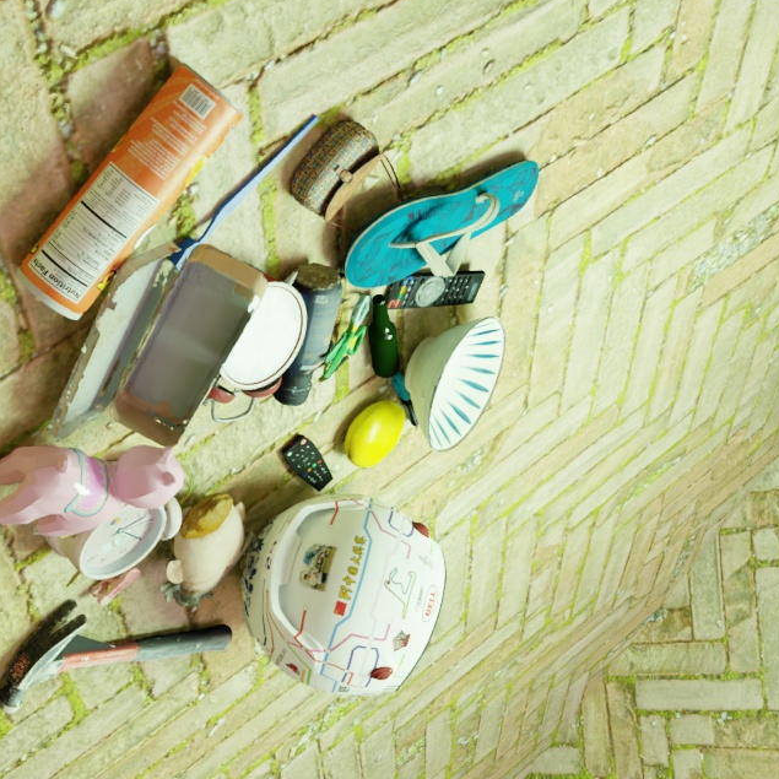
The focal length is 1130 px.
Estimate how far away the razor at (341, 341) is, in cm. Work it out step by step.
Opposite edges: (340, 277), (330, 377)
Actual size parallel to the image plane ≈ 10.8 cm
Size in pixels = √((340 − 330)² + (377 − 277)²) = 100 px
Distance = focal length × actual size / size in pixels = 1130 × 10.8 / 100 = 122.0 cm
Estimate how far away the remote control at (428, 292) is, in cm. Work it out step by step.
Opposite edges: (385, 292), (480, 286)
Actual size parallel to the image plane ≈ 11.0 cm
Size in pixels = √((480 − 385)² + (292 − 286)²) = 95 px
Distance = focal length × actual size / size in pixels = 1130 × 11.0 / 95 = 130.8 cm
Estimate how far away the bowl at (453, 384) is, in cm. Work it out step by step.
Opposite edges: (452, 327), (451, 447)
Actual size parallel to the image plane ≈ 14.5 cm
Size in pixels = √((452 − 451)² + (447 − 327)²) = 120 px
Distance = focal length × actual size / size in pixels = 1130 × 14.5 / 120 = 136.5 cm
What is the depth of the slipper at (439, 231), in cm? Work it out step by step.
Opposite edges: (344, 261), (532, 193)
Actual size parallel to the image plane ≈ 21.4 cm
Size in pixels = √((532 − 344)² + (261 − 193)²) = 200 px
Distance = focal length × actual size / size in pixels = 1130 × 21.4 / 200 = 120.9 cm
